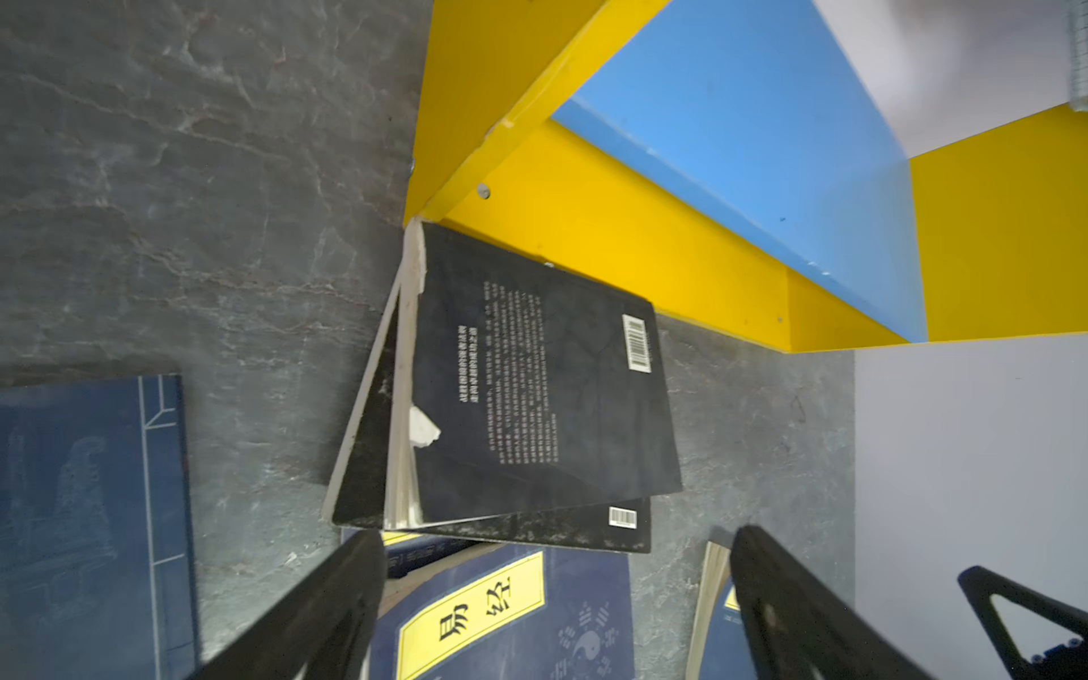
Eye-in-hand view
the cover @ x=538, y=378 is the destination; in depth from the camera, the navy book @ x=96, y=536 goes farther
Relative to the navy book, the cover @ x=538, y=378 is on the right in the image.
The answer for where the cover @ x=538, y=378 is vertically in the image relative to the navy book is up.
